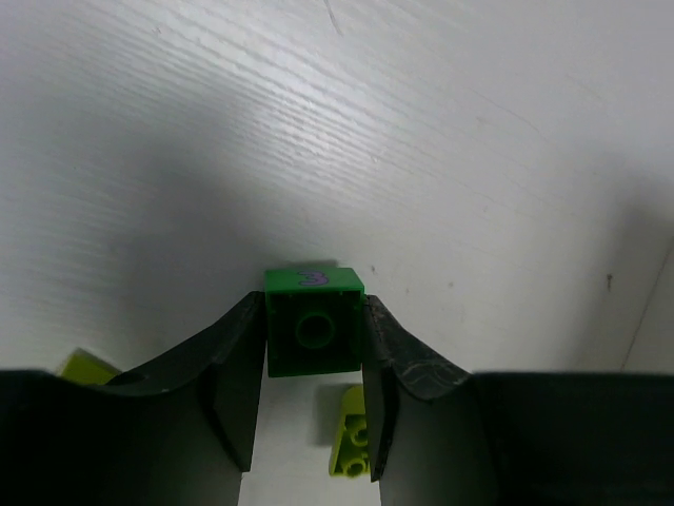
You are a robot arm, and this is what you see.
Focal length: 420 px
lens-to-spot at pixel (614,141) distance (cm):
17.4
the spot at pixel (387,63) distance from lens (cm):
14.0
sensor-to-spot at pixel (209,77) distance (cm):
12.7
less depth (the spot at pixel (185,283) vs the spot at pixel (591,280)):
spot at pixel (185,283)
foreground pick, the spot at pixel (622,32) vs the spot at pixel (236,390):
spot at pixel (236,390)
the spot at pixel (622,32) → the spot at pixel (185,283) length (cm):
19.1
